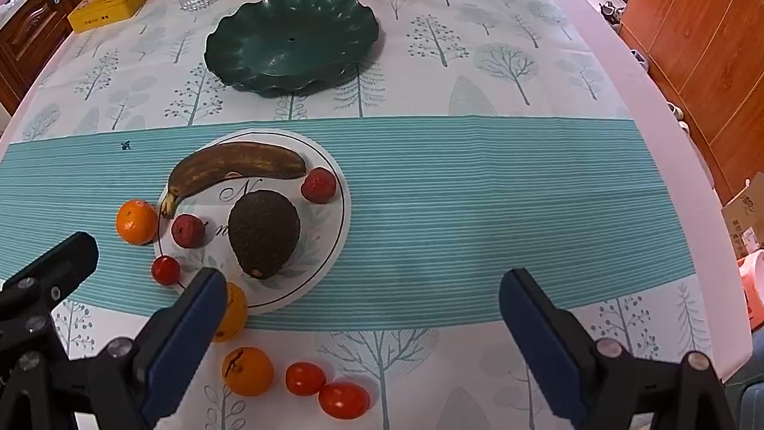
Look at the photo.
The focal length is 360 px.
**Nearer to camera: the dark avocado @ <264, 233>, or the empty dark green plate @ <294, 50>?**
It looks like the dark avocado is nearer.

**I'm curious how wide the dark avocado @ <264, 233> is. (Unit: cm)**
I'd estimate 6.0 cm.

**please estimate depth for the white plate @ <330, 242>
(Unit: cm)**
That's 31.8 cm.

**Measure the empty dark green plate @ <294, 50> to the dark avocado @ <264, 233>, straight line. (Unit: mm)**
It's about 291 mm.

